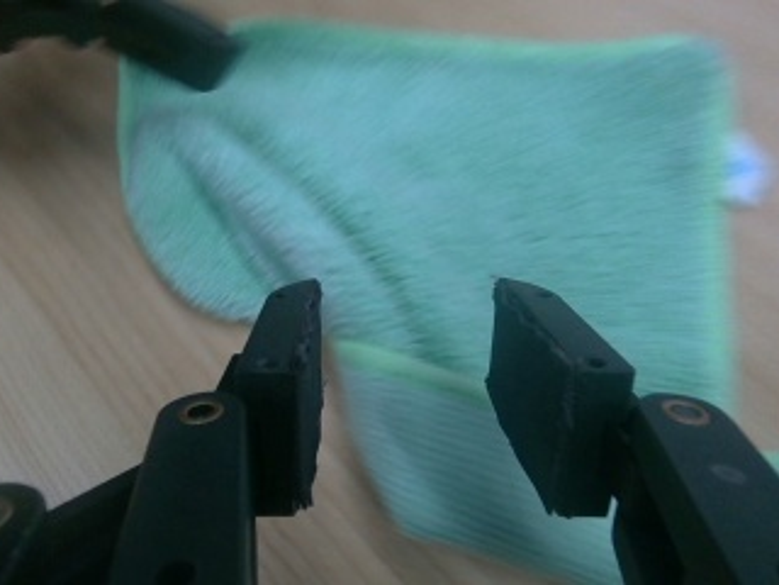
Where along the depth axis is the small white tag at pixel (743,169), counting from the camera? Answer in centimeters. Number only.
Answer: 19.4
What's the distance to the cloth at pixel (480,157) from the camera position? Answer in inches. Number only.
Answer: 8.1
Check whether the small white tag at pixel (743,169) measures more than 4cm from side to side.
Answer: No
